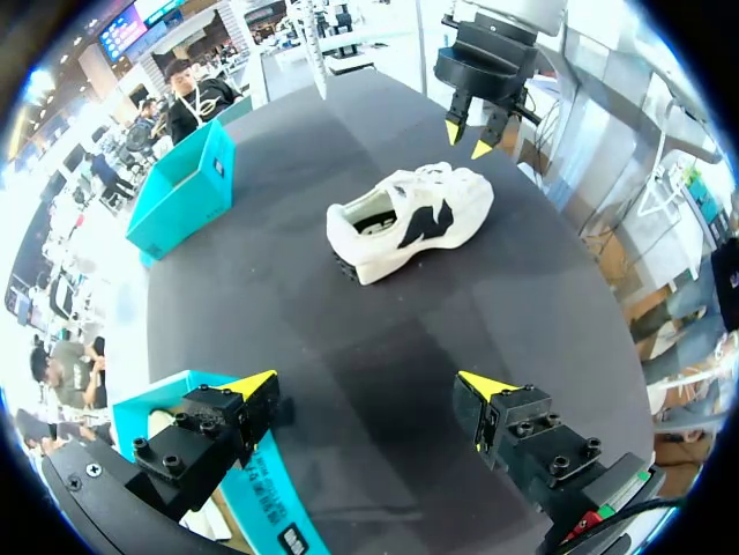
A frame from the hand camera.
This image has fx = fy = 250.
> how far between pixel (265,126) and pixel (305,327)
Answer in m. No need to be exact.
Just about 0.74 meters.
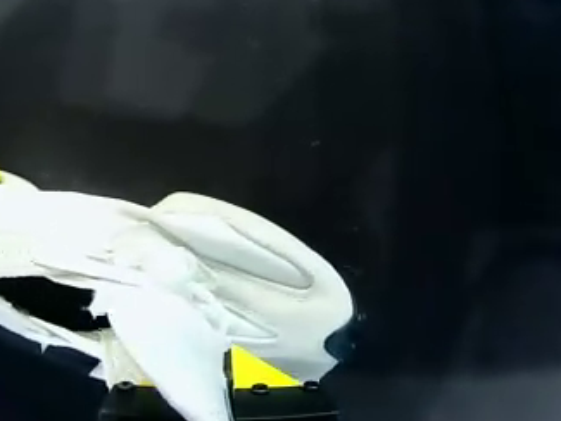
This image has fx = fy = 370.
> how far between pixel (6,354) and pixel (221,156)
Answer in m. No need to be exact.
Just about 0.24 meters.
